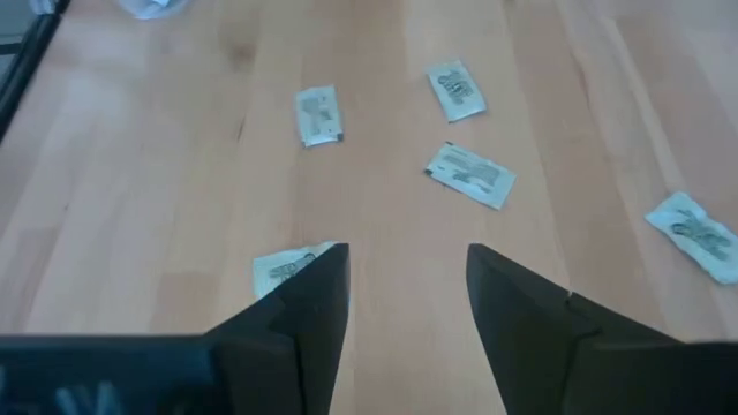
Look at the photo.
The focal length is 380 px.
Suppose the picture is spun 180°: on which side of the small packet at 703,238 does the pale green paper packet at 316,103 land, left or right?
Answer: right
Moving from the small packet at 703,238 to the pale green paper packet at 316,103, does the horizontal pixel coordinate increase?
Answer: no
